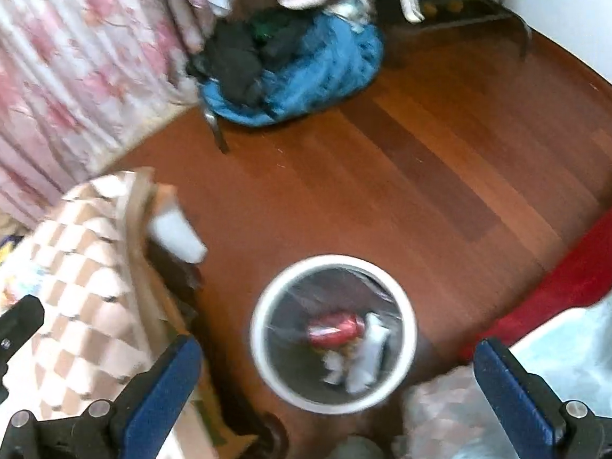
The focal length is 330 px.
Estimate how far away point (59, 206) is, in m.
0.462
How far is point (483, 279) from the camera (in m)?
0.770
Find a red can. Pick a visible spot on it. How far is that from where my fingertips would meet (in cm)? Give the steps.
Where the fingertips would meet: at (339, 335), depth ≈ 12.9 cm
Red can: at (331, 330), depth ≈ 65.2 cm
Forward = object depth - fingertip depth = 65.2 - 12.9 = 52.3 cm
Right of the fingertips ≈ -1.2 cm
Down from the fingertips ≈ 13.9 cm
Straight-line distance = √(forward² + right² + down²) = √(52.3² + (-1.2)² + 13.9²) = 54.1 cm
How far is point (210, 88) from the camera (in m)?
0.913
